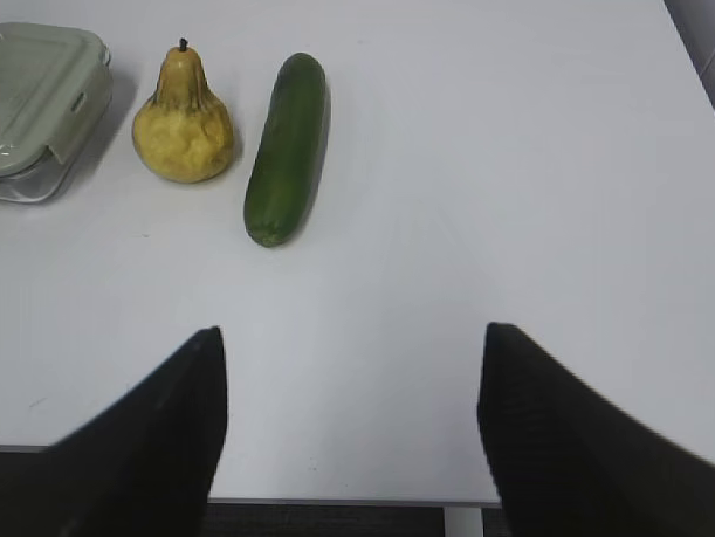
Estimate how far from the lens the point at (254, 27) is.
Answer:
21 inches
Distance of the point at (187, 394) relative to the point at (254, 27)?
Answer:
20 inches
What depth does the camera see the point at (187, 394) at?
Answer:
4 inches
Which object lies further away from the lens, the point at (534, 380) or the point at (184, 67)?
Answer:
the point at (184, 67)
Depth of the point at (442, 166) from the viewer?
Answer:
18 inches
